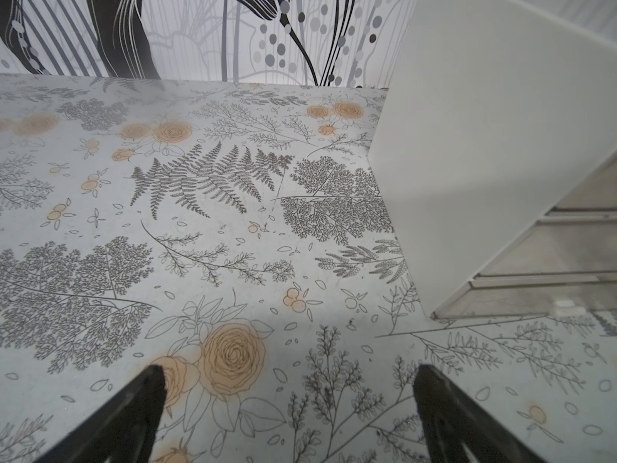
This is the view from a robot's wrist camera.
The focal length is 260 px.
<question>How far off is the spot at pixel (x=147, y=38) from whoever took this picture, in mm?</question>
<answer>~343 millimetres</answer>
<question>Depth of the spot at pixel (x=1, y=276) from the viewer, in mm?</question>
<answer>~166 millimetres</answer>
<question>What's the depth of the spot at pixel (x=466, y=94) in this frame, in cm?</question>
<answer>~14.4 centimetres</answer>
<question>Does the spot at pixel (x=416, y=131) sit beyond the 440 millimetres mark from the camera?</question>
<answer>no</answer>
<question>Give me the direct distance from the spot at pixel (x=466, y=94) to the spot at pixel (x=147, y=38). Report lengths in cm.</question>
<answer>~40.9 centimetres</answer>
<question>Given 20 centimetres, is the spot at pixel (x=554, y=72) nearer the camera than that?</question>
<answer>yes</answer>
